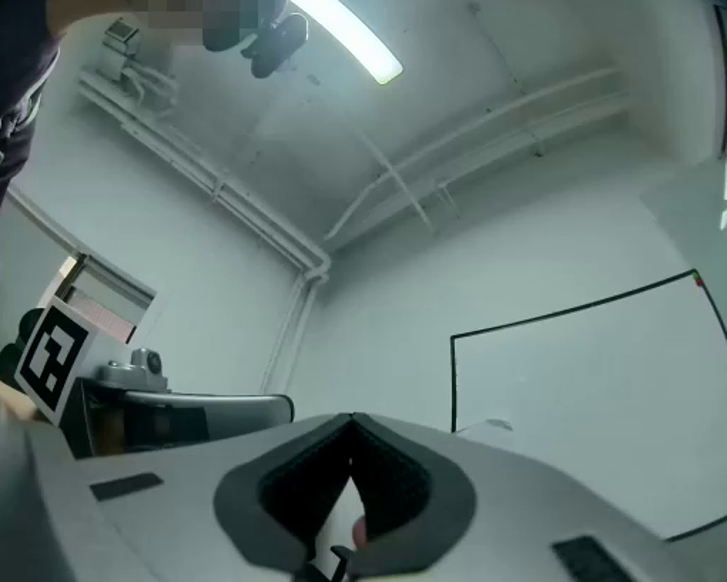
1. Tell me: pixel (297, 328) or pixel (181, 243), which is nearer the camera?
pixel (181, 243)
